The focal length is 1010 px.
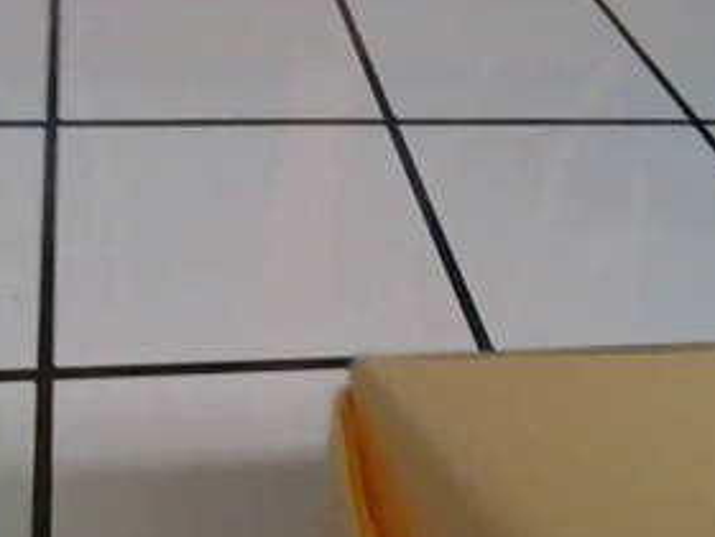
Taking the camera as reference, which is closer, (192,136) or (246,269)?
(246,269)

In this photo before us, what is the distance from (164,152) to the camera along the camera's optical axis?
0.922 ft

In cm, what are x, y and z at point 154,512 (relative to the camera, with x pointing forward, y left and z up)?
(18.7, 3.9, -4.6)

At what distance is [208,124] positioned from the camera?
295 millimetres

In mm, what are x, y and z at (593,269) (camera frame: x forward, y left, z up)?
(266, -60, -1)

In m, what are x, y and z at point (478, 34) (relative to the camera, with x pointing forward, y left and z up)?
(0.362, -0.041, 0.080)

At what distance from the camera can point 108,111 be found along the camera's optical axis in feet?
0.959

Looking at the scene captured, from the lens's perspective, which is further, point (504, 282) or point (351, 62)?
point (351, 62)

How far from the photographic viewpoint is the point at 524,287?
0.841ft

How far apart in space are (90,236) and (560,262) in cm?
12.0

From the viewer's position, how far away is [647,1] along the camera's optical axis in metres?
0.401

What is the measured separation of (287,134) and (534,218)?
2.93 inches

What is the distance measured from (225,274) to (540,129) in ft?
0.401

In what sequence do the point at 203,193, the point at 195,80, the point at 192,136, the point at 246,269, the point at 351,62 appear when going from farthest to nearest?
the point at 351,62, the point at 195,80, the point at 192,136, the point at 203,193, the point at 246,269

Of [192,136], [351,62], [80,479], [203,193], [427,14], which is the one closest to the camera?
[80,479]

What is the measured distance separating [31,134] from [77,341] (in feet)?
0.280

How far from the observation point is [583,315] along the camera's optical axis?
252 mm

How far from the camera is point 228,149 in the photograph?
285 millimetres

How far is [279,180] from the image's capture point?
278 millimetres

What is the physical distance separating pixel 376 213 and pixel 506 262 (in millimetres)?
36

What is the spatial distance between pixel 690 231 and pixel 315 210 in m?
0.103

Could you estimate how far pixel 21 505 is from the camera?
184 millimetres
